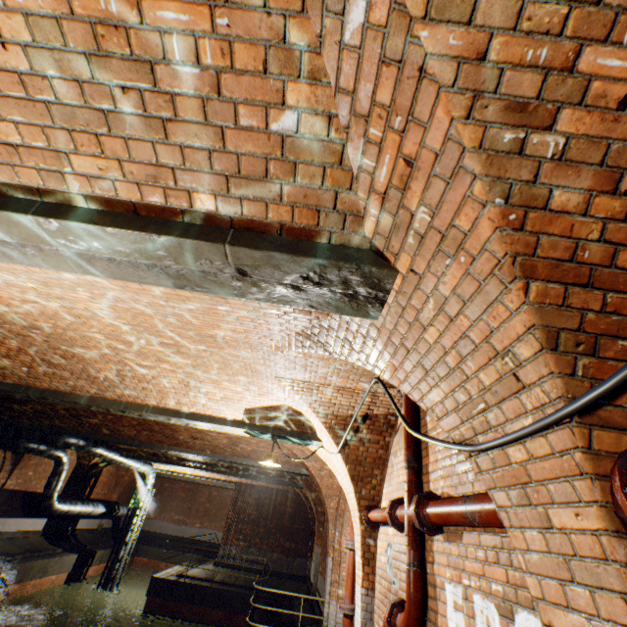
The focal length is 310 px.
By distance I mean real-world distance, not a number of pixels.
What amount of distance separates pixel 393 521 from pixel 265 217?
3.97 metres

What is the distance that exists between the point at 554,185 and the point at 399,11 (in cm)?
87

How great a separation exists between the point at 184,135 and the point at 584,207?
1880 millimetres

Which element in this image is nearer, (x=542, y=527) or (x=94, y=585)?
(x=542, y=527)

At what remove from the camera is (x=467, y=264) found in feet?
4.87

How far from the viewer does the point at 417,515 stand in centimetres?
311

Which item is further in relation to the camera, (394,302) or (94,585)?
(94,585)

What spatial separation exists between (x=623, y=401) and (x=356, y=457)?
4.71 m

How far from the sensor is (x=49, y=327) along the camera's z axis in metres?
4.59

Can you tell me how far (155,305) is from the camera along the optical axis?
3324 millimetres

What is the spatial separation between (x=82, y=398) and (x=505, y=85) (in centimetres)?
775

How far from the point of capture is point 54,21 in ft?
4.58

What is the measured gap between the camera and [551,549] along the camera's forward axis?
1.42 meters

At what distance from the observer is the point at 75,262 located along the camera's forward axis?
2.29m

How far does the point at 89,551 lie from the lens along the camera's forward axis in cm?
1722

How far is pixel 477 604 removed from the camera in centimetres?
235

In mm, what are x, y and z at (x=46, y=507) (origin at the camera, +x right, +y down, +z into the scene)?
(-11383, 8292, 13367)

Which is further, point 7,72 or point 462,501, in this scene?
point 462,501

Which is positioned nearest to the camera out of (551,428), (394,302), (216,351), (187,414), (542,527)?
(551,428)

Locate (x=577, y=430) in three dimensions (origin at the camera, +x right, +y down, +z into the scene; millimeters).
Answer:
(1065, 472, 1265)

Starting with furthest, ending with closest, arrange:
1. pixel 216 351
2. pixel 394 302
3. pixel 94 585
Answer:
pixel 94 585
pixel 216 351
pixel 394 302

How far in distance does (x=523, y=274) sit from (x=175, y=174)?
1.85m

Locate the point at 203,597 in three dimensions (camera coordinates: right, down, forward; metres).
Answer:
(-4.94, 12.72, 14.05)
